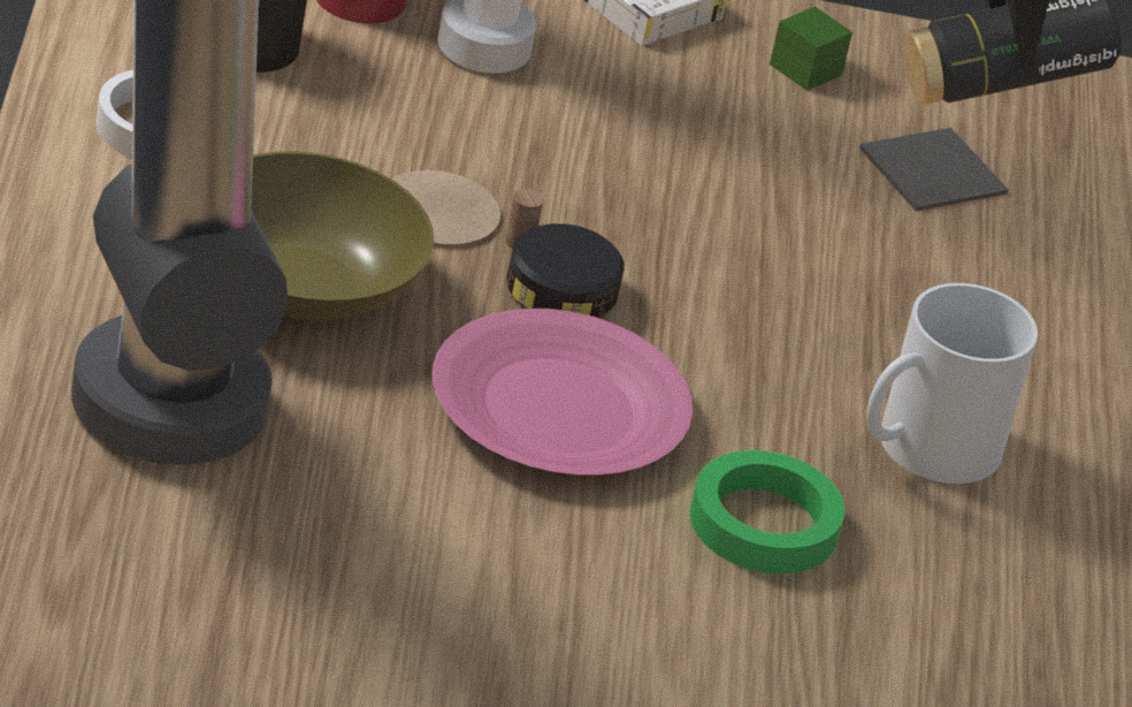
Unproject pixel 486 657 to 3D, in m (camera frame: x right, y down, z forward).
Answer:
(-0.053, 0.205, 3.013)

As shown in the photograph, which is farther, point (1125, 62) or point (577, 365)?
point (1125, 62)

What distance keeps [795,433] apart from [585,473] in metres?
0.190

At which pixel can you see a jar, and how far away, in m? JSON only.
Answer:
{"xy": [993, 51], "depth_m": 3.237}

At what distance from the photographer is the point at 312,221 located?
10.989 ft

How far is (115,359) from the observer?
3144 millimetres

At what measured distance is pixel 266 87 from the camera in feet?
11.485

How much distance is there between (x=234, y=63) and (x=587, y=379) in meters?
0.448

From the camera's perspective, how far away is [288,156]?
3343mm

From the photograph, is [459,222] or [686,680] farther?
[459,222]

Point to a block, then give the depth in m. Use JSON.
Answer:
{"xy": [810, 48], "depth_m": 3.606}

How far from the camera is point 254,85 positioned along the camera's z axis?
2.991 m

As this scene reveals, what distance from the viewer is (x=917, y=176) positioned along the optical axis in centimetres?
354.7

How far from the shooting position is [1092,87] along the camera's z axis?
370.1 cm

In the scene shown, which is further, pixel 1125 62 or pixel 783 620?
pixel 1125 62

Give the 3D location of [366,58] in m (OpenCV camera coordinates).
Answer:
(-0.158, -0.234, 3.556)

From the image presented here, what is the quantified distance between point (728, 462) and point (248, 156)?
42.5 cm

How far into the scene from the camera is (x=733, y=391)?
3.292 meters

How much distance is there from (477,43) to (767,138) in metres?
0.243
